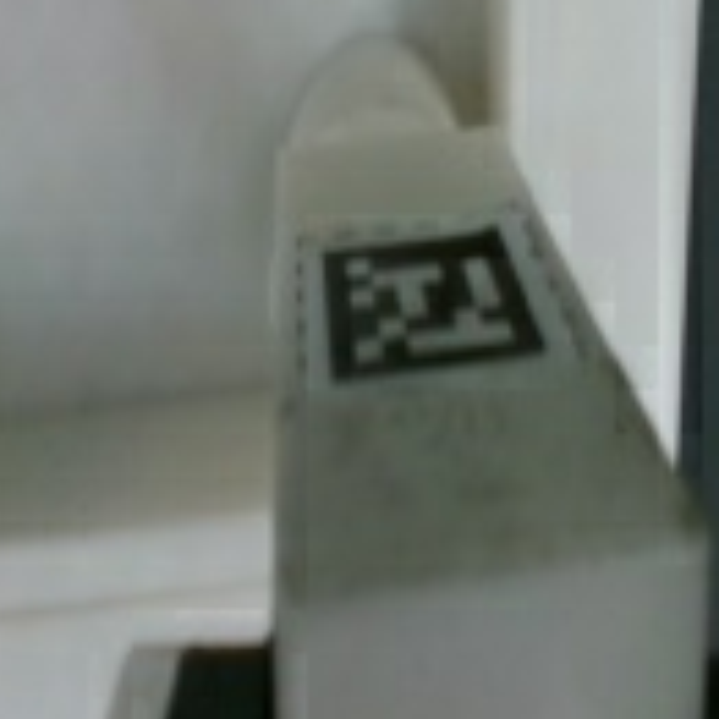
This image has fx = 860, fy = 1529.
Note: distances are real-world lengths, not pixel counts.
Give an estimate of the distance between the spot at pixel x=46, y=178 and the spot at pixel x=112, y=266.
-> 0.5 inches
If you stretched a string from the spot at pixel x=194, y=216 straight to the spot at pixel x=458, y=85, how long would it be?
A: 3.9 inches
B: 1.9 inches
-> B: 1.9 inches
How far does the spot at pixel x=194, y=216 lie from the point of view of this shot?
A: 6.1 inches
B: 11.6 inches
-> A: 6.1 inches
Is it the case that the spot at pixel x=628, y=172 lies farther from the camera than the spot at pixel x=112, y=266?
A: Yes
B: No
-> B: No
Has the spot at pixel x=46, y=178 got more than 3 inches of space between it and the camera?
A: Yes
B: No
-> A: Yes
How far from the camera would you say the spot at pixel x=458, y=85 is?
A: 5.9 inches
B: 2.9 inches
C: 12.4 inches
-> A: 5.9 inches
